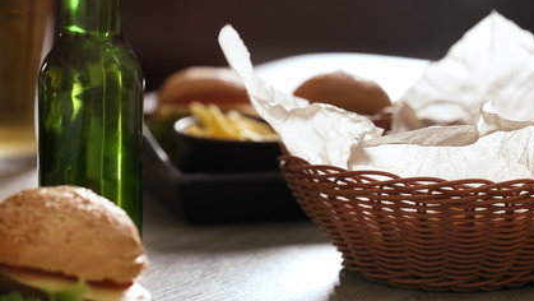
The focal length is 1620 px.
Query: Is it more than 100 in from the camera to the black tray?
(A) Yes (B) No
Result: (B)
Query: what is distance of the hamburger at (349,95) to the camera
(A) 158.7 in (B) 50.3 in (C) 89.4 in (D) 28.3 in
Result: (B)
Query: I want to know how far the green glass beer bottle is from the camera.
(A) 19.5 in (B) 42.0 in (C) 28.6 in (D) 13.3 in
Result: (B)
Query: How far back from the lens is the wicker basket?
(A) 41.9 in (B) 20.9 in (C) 14.8 in (D) 29.6 in
Result: (A)
Query: Depth reading at pixel (523,146)?
(A) 21.6 in (B) 42.0 in (C) 5.7 in (D) 11.1 in
Result: (B)
Query: How long would a straight line from the wicker basket at (454,227) to the hamburger at (349,95) be?
(A) 9.5 in (B) 4.5 in
Result: (A)
Query: What is the distance between the camera and pixel (185,137)?
(A) 72.3 in (B) 49.9 in (C) 104.8 in (D) 151.8 in
Result: (B)
Query: Tell me if pixel (441,189) is nearer to the camera than 24 in.
(A) No (B) Yes
Result: (A)
